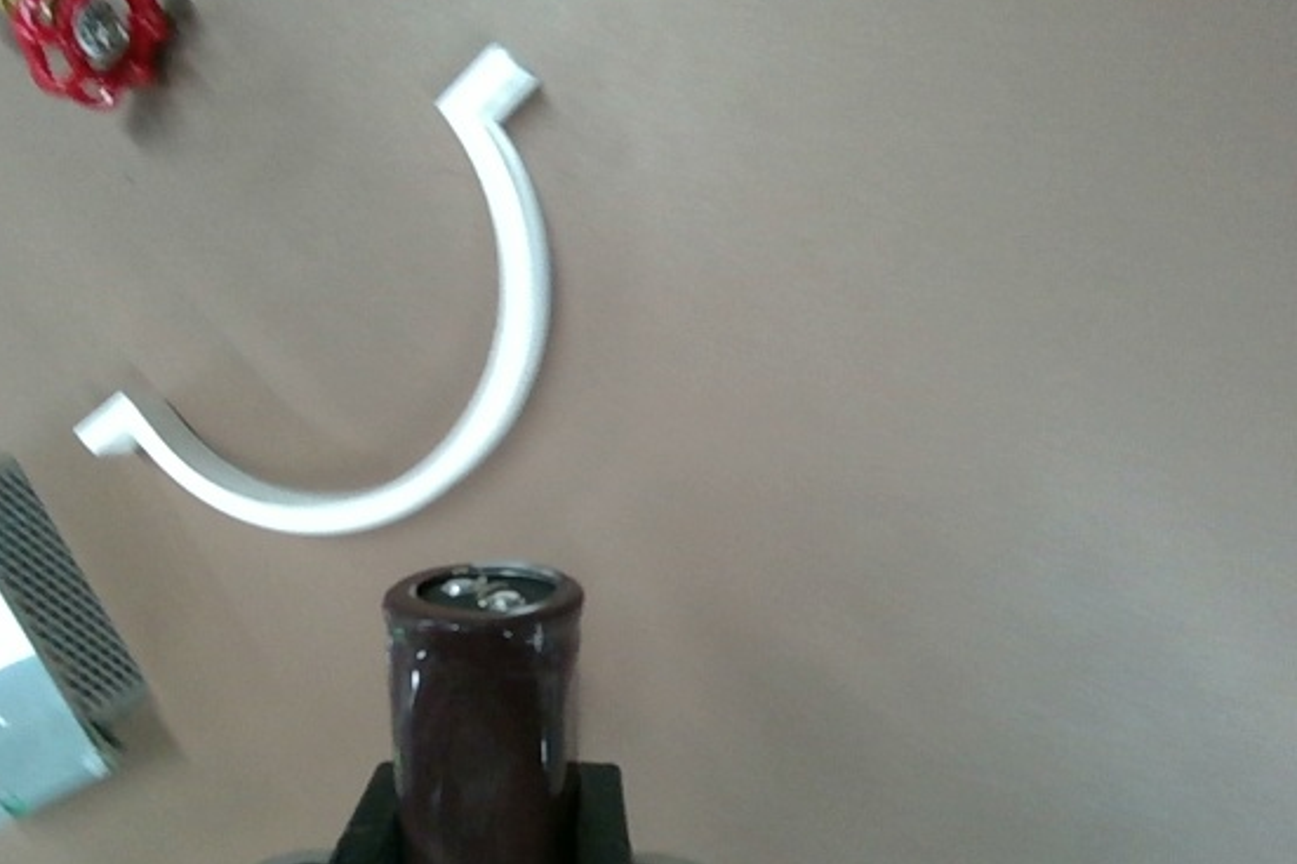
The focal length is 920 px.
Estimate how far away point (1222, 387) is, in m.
0.26
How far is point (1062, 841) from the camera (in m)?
0.30
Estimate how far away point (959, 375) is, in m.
0.28
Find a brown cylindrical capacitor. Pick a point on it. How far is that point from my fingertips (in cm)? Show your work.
Where the fingertips would meet: at (494, 846), depth ≈ 16.4 cm
Brown cylindrical capacitor: at (483, 650), depth ≈ 12.8 cm
Forward = object depth - fingertip depth = 12.8 - 16.4 = -3.6 cm
Right of the fingertips ≈ 0.1 cm
Down from the fingertips ≈ -4.1 cm
Distance = √(forward² + right² + down²) = √((-3.6)² + 0.1² + (-4.1)²) = 5.5 cm
